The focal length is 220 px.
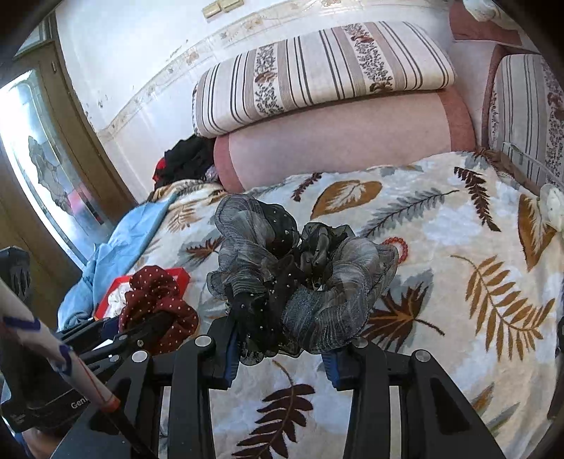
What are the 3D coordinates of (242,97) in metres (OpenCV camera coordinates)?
(-0.092, -0.379, 0.465)

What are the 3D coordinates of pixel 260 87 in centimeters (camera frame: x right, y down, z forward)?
(-4.5, -39.7, 44.5)

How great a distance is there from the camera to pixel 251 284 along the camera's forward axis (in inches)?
3.73

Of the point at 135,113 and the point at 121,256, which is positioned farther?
the point at 135,113

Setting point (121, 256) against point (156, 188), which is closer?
point (121, 256)

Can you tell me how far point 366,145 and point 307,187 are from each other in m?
0.19

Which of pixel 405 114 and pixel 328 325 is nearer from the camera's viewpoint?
pixel 328 325

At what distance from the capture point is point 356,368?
68 mm

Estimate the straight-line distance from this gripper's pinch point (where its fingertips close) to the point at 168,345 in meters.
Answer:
0.10

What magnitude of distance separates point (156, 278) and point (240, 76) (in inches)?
23.33

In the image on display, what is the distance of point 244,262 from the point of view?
0.10 metres

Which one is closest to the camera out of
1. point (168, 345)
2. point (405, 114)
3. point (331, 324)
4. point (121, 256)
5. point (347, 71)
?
point (331, 324)

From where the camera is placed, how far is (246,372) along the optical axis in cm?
22.7

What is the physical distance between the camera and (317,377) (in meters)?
0.20

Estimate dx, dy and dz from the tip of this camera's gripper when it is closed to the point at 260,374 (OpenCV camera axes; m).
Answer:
(-0.022, 0.115, 0.092)

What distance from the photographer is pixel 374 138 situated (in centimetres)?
45.2

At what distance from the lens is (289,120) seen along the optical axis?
19.86 inches

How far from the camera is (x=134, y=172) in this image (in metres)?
1.15

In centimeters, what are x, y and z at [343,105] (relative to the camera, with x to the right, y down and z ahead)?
(16.1, -34.2, 43.9)

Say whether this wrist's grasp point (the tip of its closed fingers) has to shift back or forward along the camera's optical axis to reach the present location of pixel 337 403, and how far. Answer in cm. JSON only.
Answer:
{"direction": "forward", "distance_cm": 3.6}

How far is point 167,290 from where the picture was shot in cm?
16.6

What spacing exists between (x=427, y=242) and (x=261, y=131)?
0.50 meters

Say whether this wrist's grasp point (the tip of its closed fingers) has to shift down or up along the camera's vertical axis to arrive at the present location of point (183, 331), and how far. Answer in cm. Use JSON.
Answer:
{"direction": "down", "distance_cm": 3.2}

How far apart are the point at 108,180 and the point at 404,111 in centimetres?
148.7

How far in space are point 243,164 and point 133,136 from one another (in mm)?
901

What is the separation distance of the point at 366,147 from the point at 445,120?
242 mm

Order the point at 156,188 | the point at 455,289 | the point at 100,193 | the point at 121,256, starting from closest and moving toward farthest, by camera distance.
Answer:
1. the point at 455,289
2. the point at 121,256
3. the point at 156,188
4. the point at 100,193
